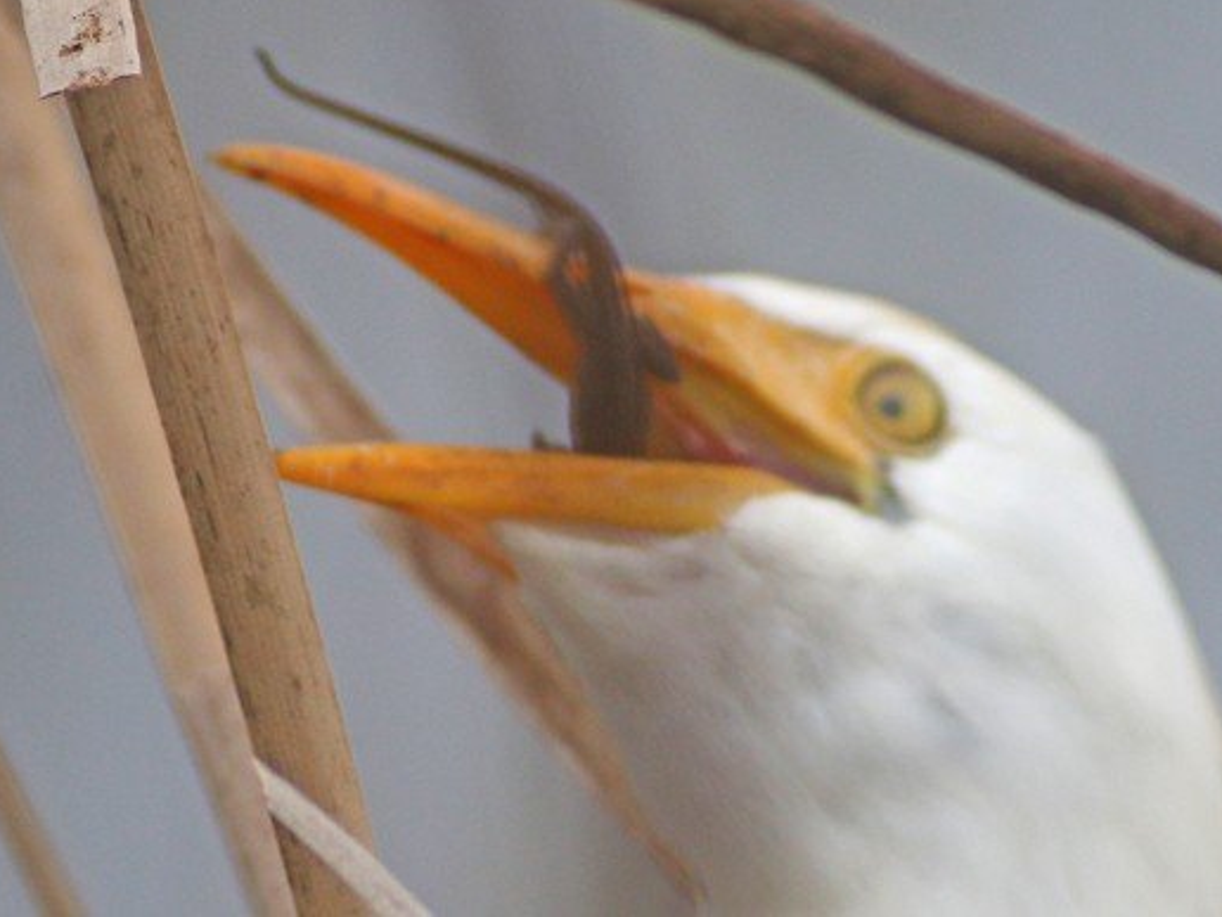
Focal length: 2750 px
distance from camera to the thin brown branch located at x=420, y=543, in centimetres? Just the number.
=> 29.2
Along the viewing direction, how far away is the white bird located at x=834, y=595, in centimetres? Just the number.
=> 27.2
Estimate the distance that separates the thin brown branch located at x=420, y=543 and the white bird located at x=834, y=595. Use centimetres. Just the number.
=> 4.7
